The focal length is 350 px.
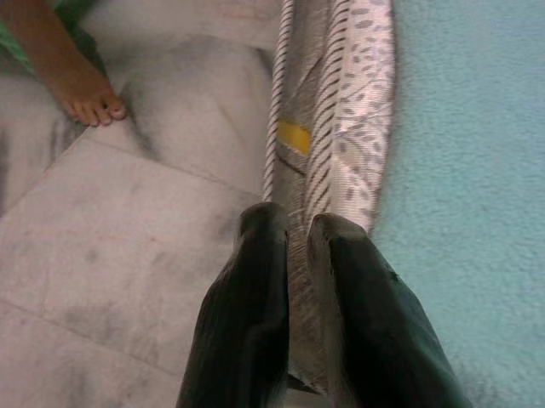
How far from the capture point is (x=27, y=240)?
0.59 metres

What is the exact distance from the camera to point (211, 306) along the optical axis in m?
0.07

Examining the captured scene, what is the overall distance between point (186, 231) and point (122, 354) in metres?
0.21

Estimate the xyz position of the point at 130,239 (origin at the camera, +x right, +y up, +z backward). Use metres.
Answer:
(-0.246, -0.059, -0.587)

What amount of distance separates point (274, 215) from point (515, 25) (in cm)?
13.4

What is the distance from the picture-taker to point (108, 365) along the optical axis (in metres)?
0.52

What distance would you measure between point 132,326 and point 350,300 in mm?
554

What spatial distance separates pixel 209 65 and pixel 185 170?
248 mm

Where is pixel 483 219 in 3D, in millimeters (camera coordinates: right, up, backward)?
(70, -5, -116)

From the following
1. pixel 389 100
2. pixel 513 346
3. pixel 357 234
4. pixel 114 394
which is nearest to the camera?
pixel 357 234

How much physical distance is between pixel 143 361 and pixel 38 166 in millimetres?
416

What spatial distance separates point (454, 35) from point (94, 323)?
0.59 metres

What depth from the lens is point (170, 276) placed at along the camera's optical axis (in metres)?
0.56

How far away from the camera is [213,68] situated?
0.71 metres

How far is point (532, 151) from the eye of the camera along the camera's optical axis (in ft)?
0.39

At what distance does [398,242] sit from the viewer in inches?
4.73

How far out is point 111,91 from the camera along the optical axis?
0.65 meters

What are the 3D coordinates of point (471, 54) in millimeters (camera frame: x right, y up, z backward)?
(77, 59, -134)

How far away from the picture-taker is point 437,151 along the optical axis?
0.411 ft

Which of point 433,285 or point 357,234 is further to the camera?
point 433,285

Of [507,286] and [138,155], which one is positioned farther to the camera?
[138,155]

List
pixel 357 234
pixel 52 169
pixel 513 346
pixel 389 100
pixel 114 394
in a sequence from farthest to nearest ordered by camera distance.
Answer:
pixel 52 169
pixel 114 394
pixel 389 100
pixel 513 346
pixel 357 234
